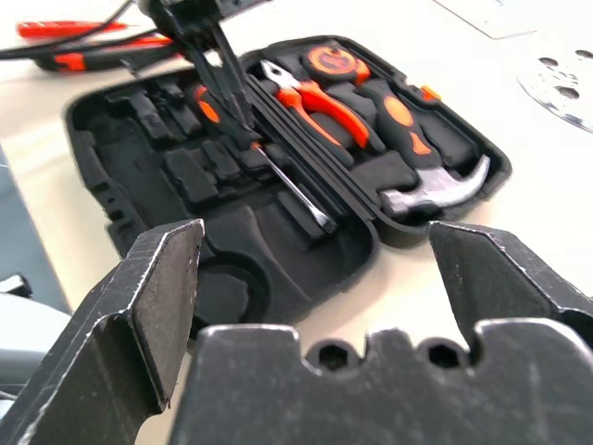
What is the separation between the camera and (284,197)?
0.261 meters

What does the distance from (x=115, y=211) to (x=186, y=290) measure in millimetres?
165

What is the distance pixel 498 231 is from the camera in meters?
0.079

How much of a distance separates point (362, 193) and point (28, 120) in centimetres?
28.7

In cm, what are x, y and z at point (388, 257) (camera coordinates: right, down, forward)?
(6.6, 2.7, 25.9)

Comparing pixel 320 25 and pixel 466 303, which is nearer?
pixel 466 303

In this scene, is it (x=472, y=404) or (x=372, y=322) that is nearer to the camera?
(x=472, y=404)

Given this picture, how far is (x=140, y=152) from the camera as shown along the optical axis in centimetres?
28.8

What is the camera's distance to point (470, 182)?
275mm

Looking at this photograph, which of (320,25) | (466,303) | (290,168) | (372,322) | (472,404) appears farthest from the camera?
(320,25)

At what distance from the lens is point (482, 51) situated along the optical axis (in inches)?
18.10

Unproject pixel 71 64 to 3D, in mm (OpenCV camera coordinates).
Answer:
(-213, -147, 350)

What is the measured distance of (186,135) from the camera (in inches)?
11.69

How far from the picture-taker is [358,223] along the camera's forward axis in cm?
24.2

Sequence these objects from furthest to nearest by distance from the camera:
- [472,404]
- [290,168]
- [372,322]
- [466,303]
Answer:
[290,168]
[372,322]
[466,303]
[472,404]

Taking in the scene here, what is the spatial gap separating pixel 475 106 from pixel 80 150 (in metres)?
0.368

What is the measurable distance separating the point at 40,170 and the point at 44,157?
1.4 cm

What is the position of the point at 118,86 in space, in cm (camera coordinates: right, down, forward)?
(-14.4, -10.8, 30.0)

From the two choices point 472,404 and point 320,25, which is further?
point 320,25

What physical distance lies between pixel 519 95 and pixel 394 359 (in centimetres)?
45.3

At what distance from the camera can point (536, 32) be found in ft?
1.628

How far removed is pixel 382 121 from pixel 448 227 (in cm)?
23.4

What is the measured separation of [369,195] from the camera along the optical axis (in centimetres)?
25.8
